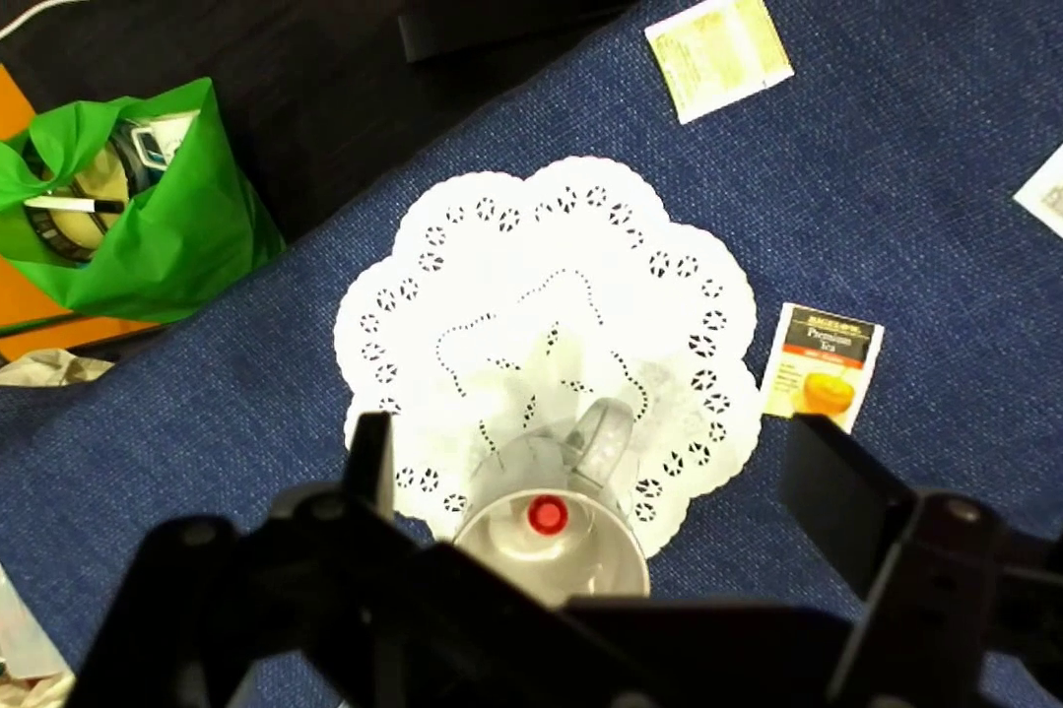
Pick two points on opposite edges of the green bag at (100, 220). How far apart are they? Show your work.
Real size ≈ 31.6 cm
Edges: (11, 261), (234, 160)
Apparent size = √((234 − 11)² + (261 − 160)²) = 245 px
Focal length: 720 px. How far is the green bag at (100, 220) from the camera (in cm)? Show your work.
Distance = focal length × real size ÷ apparent size = 720 × 31.6 ÷ 245 = 92.9 cm
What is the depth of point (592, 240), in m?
0.42
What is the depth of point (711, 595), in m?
0.43
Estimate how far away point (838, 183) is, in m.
0.41
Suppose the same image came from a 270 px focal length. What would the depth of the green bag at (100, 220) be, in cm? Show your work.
Distance = focal length × real size ÷ apparent size = 270 × 31.6 ÷ 245 = 34.8 cm
